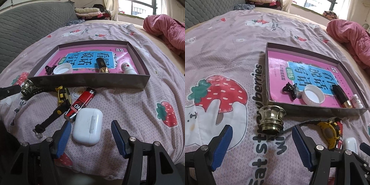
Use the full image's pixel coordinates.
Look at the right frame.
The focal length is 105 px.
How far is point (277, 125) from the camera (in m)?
0.145
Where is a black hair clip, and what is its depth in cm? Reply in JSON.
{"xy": [289, 88], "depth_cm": 19.9}
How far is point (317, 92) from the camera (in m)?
0.209
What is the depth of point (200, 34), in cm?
33.0
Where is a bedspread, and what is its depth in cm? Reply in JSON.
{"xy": [205, 64], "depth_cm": 23.2}
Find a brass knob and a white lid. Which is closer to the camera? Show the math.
Brass knob: pixel (272, 118), depth ≈ 14.5 cm
White lid: pixel (313, 96), depth ≈ 20.3 cm
Compare the depths: 14.5 < 20.3
Closer to the camera: brass knob
